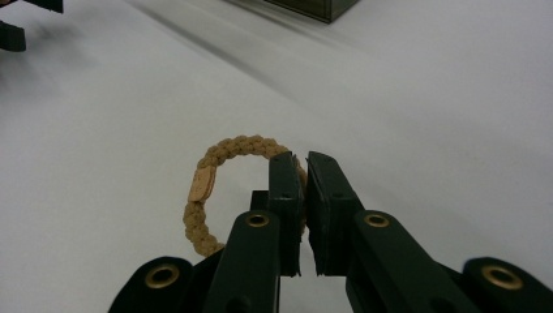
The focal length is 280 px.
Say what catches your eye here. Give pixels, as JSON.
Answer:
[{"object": "tan braided bracelet", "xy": [201, 185]}]

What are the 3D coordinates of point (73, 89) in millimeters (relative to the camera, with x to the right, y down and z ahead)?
(-198, -66, 276)

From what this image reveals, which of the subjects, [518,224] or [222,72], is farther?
[222,72]

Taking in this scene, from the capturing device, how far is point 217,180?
7.60 inches

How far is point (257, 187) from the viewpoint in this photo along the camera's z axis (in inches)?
7.31

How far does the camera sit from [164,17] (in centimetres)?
32.9

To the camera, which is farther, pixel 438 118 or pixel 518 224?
pixel 438 118

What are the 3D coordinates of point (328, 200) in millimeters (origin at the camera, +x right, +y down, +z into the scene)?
(14, 12, 76)

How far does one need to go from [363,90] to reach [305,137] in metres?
0.063

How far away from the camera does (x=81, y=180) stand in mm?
211

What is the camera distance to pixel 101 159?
0.219 m

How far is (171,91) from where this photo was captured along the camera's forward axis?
252mm

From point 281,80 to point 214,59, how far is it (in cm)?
7.5

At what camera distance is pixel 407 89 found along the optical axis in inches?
8.45

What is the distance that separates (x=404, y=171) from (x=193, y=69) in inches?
7.98

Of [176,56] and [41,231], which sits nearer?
[41,231]

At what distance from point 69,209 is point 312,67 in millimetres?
215

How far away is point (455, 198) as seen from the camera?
0.163m
